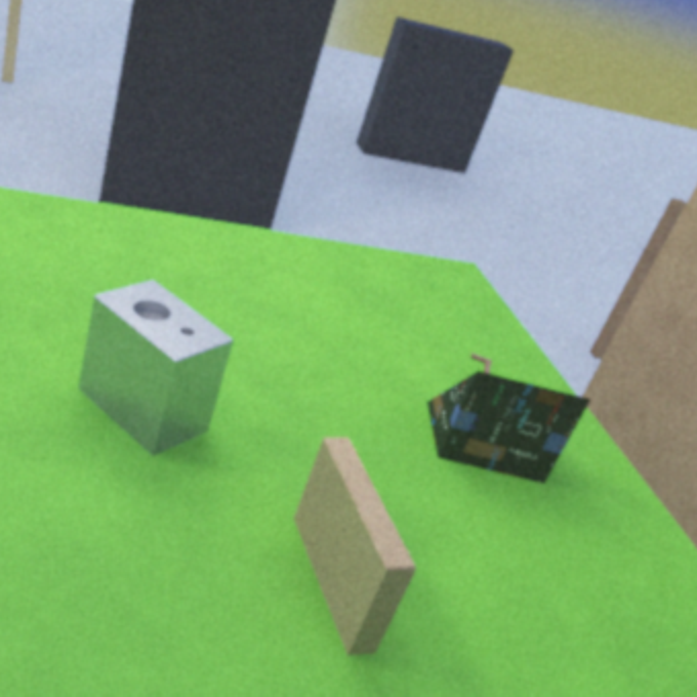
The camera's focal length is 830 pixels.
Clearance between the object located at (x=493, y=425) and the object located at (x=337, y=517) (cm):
10.4
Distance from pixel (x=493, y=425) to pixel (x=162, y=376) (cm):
19.6
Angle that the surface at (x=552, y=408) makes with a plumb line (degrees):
0
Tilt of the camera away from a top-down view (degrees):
60
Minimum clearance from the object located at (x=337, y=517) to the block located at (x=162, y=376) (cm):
7.2
